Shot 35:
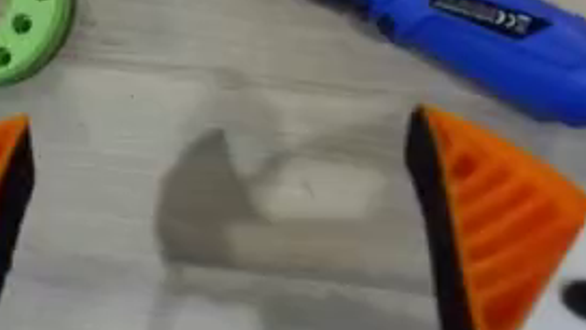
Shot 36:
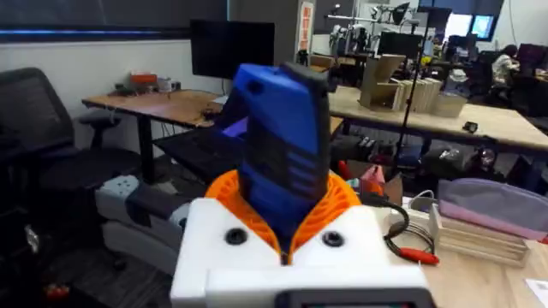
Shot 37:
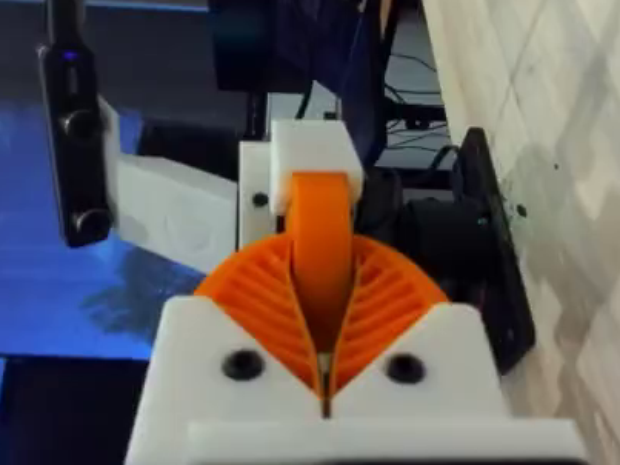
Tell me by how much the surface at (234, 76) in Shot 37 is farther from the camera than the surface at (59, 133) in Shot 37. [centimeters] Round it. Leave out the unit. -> 162
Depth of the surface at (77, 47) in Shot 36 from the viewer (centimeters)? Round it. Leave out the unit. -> 173
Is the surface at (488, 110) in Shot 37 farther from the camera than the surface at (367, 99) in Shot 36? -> no
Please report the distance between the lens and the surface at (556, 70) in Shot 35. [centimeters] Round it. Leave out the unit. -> 35
